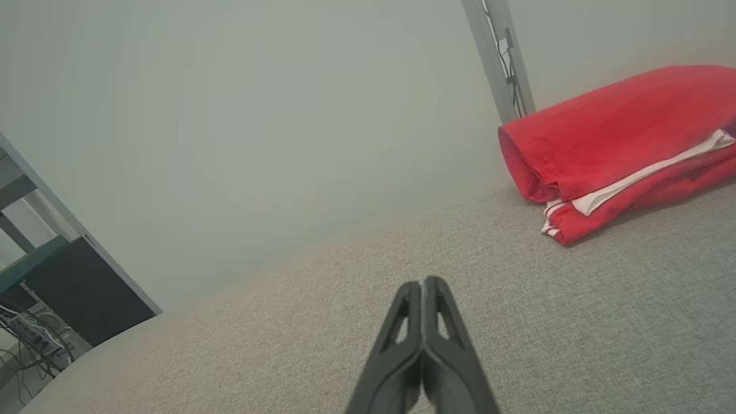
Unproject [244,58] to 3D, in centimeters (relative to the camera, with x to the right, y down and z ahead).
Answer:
(-22.4, -27.2, 79.7)

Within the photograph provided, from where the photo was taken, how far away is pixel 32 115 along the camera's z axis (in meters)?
0.879

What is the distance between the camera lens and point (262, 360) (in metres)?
0.373

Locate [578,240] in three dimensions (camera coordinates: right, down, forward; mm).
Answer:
(169, 26, 295)

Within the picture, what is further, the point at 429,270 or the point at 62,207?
the point at 62,207

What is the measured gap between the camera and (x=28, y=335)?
136.3 centimetres

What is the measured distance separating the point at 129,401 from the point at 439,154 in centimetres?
64.4

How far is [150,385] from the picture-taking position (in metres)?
0.458

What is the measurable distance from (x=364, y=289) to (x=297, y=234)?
1.794ft

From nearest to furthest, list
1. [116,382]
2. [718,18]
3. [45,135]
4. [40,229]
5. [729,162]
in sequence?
[729,162] < [116,382] < [718,18] < [45,135] < [40,229]

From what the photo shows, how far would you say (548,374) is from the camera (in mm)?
209

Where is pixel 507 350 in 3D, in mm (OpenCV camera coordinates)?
(90, 93, 236)

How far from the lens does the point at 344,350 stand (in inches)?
12.68

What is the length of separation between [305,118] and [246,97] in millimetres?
117

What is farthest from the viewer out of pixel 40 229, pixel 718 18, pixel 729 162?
pixel 40 229

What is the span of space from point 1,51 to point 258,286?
2.361ft

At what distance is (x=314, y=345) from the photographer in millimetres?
348

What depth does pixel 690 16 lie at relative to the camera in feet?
2.174

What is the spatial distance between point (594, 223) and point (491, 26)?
0.563m

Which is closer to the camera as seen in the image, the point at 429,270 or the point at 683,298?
the point at 683,298

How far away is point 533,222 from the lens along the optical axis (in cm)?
35.1

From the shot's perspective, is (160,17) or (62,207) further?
(62,207)

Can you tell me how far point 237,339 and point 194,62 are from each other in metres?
0.580
